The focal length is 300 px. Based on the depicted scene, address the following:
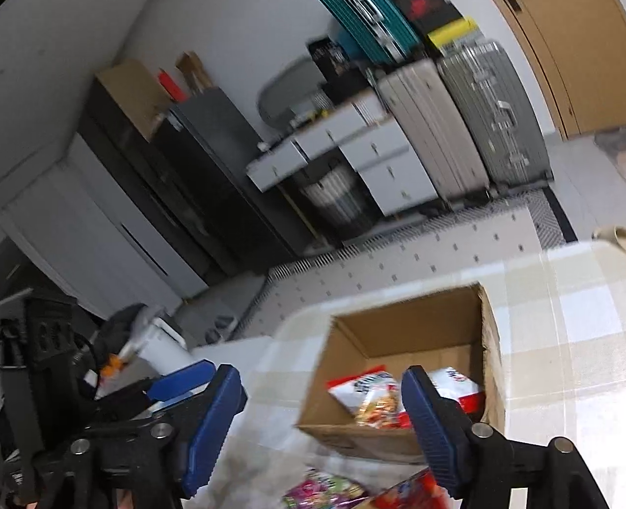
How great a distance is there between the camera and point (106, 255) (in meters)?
2.910

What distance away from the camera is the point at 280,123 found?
203.8cm

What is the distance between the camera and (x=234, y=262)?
270.5 centimetres

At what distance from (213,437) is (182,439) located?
0.012 metres

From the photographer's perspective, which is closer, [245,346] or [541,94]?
[245,346]

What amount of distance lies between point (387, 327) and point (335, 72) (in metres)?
1.450

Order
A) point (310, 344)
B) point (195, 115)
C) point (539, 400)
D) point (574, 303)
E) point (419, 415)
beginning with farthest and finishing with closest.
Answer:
1. point (195, 115)
2. point (310, 344)
3. point (574, 303)
4. point (539, 400)
5. point (419, 415)

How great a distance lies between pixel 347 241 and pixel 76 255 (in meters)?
2.967

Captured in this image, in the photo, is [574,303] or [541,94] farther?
[541,94]

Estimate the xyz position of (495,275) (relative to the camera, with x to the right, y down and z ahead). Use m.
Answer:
(0.275, 0.024, 0.395)

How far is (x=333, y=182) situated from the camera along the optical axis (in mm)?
1777

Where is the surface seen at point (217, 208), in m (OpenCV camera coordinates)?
(-0.733, -0.366, 2.231)

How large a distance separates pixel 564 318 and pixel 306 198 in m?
1.882

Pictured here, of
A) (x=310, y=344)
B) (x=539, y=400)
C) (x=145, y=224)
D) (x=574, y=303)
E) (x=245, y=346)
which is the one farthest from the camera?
(x=145, y=224)

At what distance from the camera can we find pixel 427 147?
1379 mm

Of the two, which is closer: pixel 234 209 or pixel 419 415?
pixel 419 415

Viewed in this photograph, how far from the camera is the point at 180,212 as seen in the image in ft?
8.184

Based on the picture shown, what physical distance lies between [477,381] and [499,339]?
0.186 ft

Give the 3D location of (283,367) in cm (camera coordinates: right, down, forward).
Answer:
(-5.8, 21.5, 54.6)

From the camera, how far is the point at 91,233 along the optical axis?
9.219ft

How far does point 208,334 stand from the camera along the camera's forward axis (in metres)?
2.081

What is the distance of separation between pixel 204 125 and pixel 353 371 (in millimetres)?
2008

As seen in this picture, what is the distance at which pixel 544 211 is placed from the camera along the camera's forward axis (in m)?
1.021
